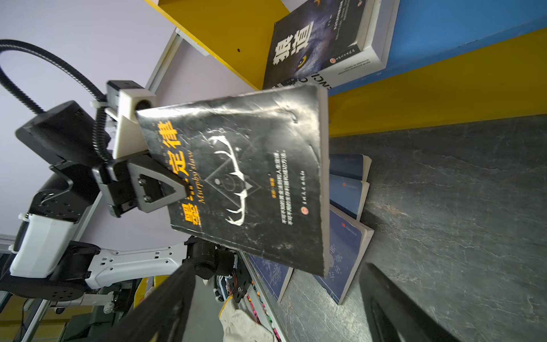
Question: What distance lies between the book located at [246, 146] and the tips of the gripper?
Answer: ~9.9 centimetres.

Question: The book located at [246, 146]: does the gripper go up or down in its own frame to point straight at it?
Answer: Up.

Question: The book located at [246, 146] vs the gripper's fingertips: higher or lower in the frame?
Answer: Higher.

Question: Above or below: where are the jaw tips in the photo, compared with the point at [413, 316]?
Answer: Above.

